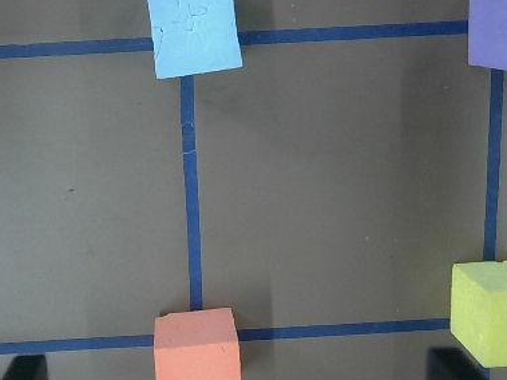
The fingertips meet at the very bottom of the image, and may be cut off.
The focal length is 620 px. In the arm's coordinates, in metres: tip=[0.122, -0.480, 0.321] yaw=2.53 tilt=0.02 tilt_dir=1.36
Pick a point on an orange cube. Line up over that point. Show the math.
Orange cube: at (198, 357)
Where the gripper would land: (200, 167)
Offset right in the image: about -0.005 m
Offset up in the image: about -0.131 m
Image right, in the arm's axes = (cos(yaw), sin(yaw)) = (cos(2.53), sin(2.53)) = (-0.819, 0.574)
Image up, in the arm's axes = (-sin(yaw), cos(yaw)) = (-0.574, -0.819)
Move = offset right * image right + offset up * image up = -0.005 * (-0.819, 0.574) + (-0.131) * (-0.574, -0.819) = (0.079, 0.104) m
New position = tip + move = (0.122, -0.480) + (0.079, 0.104) = (0.201, -0.376) m
Distance to move = sqrt(0.079^2 + 0.104^2) = 0.131 m
Lined up already (within 0.02 m)? 0.131 >= 0.02, so no
